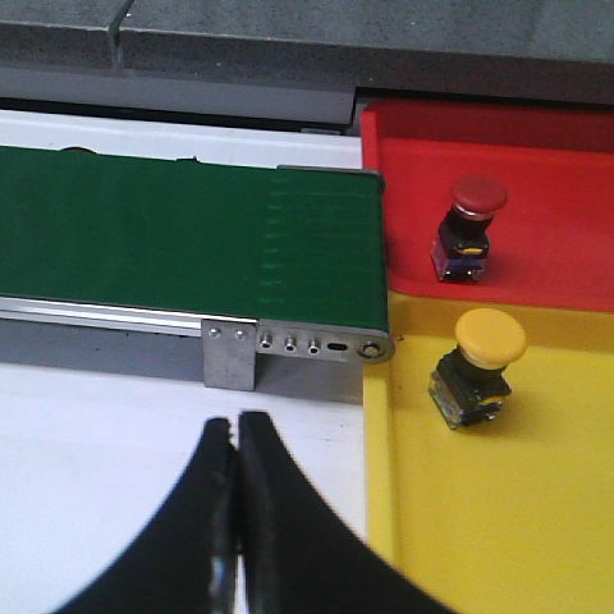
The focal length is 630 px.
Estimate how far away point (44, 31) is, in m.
0.57
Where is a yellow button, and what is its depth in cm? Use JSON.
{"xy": [489, 335], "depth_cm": 34.9}
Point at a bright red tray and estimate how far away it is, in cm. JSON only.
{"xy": [566, 236], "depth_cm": 51.5}
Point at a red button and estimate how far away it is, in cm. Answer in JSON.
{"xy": [479, 192], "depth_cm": 43.2}
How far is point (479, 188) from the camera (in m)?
0.43
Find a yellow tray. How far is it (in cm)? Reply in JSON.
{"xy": [512, 514], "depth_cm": 35.8}
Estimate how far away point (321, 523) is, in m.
0.08
